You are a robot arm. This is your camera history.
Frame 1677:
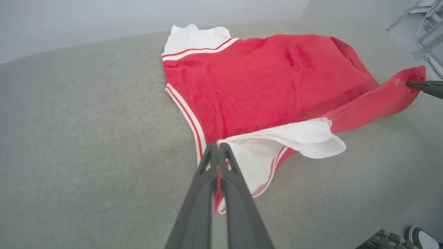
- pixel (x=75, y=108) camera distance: 269 mm
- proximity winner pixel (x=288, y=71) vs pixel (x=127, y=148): pixel (x=127, y=148)
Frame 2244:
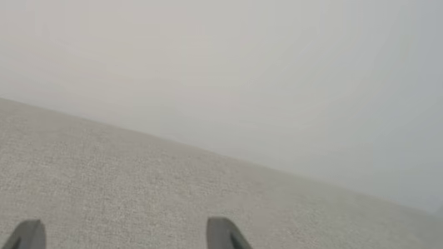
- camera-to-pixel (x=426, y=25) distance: 717 mm
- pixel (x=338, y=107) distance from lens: 750 mm
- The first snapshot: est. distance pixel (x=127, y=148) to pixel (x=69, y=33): 413 mm
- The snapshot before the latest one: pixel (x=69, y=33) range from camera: 422 mm
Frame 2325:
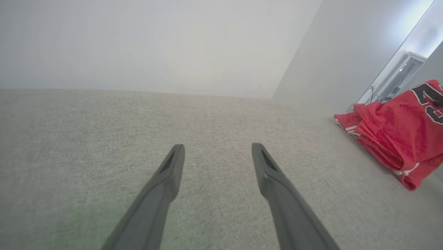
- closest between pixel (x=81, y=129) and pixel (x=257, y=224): pixel (x=257, y=224)
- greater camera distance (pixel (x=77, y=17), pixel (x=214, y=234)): pixel (x=77, y=17)
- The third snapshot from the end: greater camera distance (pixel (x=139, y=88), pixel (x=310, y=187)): pixel (x=139, y=88)
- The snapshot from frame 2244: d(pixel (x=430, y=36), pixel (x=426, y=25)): 20 mm
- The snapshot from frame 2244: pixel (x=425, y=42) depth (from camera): 730 mm
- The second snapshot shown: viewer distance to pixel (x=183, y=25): 635 mm
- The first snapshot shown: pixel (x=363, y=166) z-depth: 265 mm
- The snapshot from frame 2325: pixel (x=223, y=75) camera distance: 551 mm
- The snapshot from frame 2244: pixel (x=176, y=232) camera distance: 320 mm
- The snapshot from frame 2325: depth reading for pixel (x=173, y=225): 127 mm
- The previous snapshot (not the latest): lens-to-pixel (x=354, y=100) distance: 750 mm
